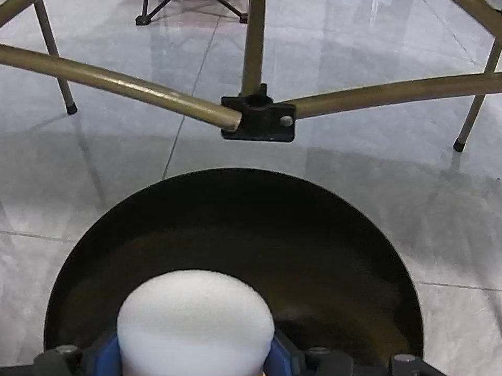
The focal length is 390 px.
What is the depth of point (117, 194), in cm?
63.9
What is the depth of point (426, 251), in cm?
53.2
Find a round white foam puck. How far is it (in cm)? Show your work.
Pixel: (193, 332)
Edges: (120, 348), (269, 348)
Size in the image = 269 - 120 = 149 px
Actual size ~ 4.6 cm
Depth = focal length * actual size / size in the image = 390 * 4.6 / 149 = 12.0 cm
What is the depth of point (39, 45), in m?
1.040
